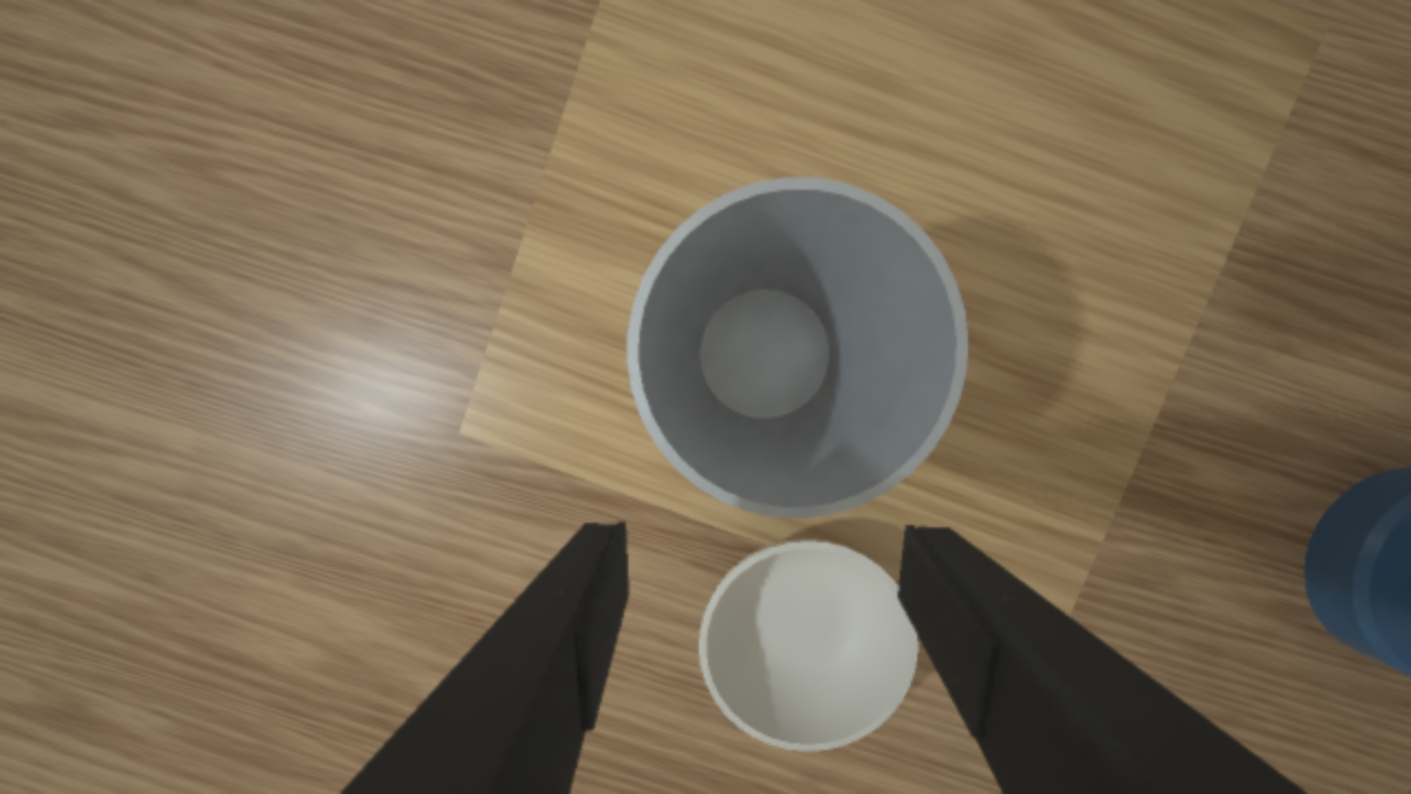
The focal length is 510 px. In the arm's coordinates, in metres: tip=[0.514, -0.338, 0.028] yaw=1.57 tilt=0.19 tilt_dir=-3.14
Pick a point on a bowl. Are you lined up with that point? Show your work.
Bowl: pixel (808, 645)
Spot straight below the gripper: (752, 511)
Offset right in the image ≈ 0.032 m
Offset up in the image ≈ -0.090 m
Image right, in the arm's axes = (cos(yaw), sin(yaw)) = (cos(1.57), sin(1.57)) = (0.001, 1.000)
Image up, in the arm's axes = (-sin(yaw), cos(yaw)) = (-1.000, 0.001)
Move = offset right × image right + offset up × image up = 0.032 × (0.001, 1.000) + (-0.090) × (-1.000, 0.001) = (0.090, 0.032) m
New position = tip + move = (0.514, -0.338) + (0.090, 0.032) = (0.604, -0.306) m
Distance to move = √(0.090² + 0.032²) = 0.096 m
Lined up (within 0.02 m)? 0.096 ≥ 0.02, so no
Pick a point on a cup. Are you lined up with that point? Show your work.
Cup: pixel (796, 347)
Spot straight below the gripper: (752, 511)
Offset right in the image ≈ 0.025 m
Offset up in the image ≈ 0.046 m
Image right, in the arm's axes = (cos(yaw), sin(yaw)) = (cos(1.57), sin(1.57)) = (0.001, 1.000)
Image up, in the arm's axes = (-sin(yaw), cos(yaw)) = (-1.000, 0.001)
Move = offset right × image right + offset up × image up = 0.025 × (0.001, 1.000) + 0.046 × (-1.000, 0.001) = (-0.046, 0.025) m
New position = tip + move = (0.514, -0.338) + (-0.046, 0.025) = (0.468, -0.313) m
Distance to move = √((-0.046)² + 0.025²) = 0.052 m
Lined up (within 0.02 m)? 0.052 ≥ 0.02, so no
